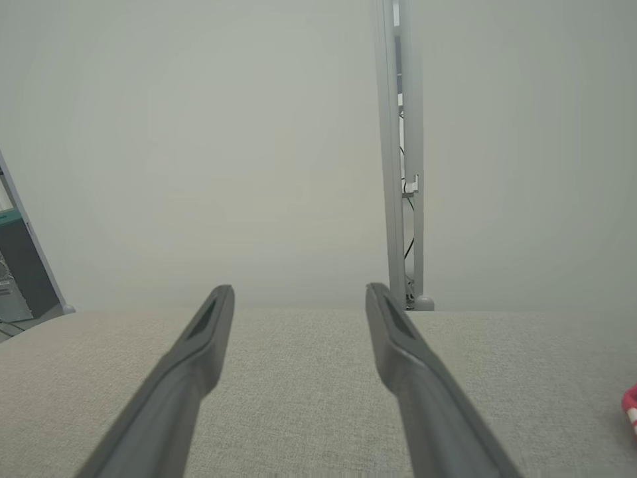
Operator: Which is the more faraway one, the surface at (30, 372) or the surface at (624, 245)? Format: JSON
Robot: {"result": "surface at (624, 245)"}
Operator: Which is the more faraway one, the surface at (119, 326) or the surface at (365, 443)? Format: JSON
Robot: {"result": "surface at (119, 326)"}
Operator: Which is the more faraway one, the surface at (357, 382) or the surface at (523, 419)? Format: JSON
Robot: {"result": "surface at (357, 382)"}
